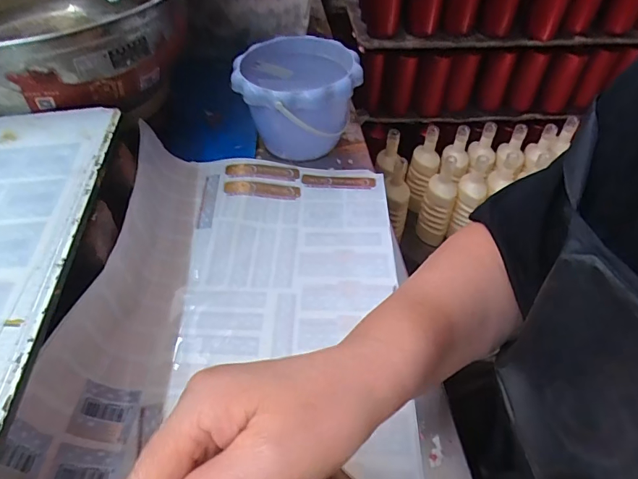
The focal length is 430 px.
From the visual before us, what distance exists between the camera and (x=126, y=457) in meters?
0.33

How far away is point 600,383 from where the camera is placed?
20.5cm

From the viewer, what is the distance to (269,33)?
2.410 feet

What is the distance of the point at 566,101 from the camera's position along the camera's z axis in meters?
1.29

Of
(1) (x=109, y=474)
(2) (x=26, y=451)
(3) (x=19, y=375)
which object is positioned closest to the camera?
(3) (x=19, y=375)

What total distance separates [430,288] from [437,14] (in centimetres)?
120.0

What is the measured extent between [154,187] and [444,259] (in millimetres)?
337

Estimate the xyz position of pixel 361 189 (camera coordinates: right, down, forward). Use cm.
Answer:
(5.2, -6.2, 53.7)

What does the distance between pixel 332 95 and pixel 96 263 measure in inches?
11.85

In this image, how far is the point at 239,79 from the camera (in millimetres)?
497

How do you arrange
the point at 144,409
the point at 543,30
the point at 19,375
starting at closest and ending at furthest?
the point at 19,375 < the point at 144,409 < the point at 543,30

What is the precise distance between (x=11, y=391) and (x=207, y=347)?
168 mm

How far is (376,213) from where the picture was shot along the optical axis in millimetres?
506

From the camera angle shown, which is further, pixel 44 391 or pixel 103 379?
pixel 103 379

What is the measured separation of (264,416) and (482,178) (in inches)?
42.32

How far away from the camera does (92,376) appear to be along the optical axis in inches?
13.84

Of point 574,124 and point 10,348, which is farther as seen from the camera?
point 574,124

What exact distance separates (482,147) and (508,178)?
0.383 ft

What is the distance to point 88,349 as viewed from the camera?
1.168 ft

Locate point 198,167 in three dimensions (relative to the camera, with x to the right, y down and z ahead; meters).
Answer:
(-0.154, -0.092, 0.553)

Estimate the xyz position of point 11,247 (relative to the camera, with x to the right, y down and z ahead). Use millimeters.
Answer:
(-218, 5, 308)

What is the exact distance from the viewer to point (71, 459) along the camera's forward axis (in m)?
0.32

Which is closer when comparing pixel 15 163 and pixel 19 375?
pixel 19 375
